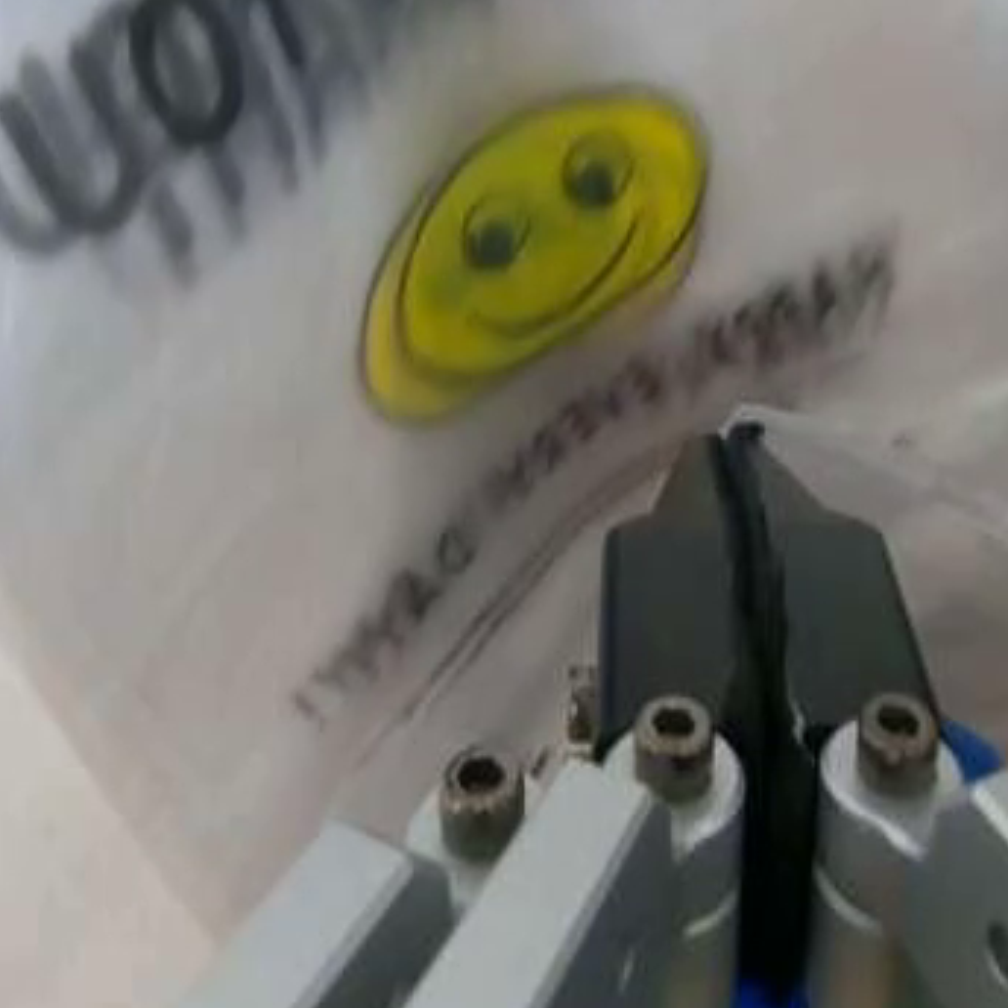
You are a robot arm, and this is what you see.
(1) What's your best estimate of how long the yellow smiley is, in centimetres? Digits only.
Solution: 11.4
(2) What's the distance to the yellow smiley from the camera position, in centimetres? Digits only.
Solution: 30.6
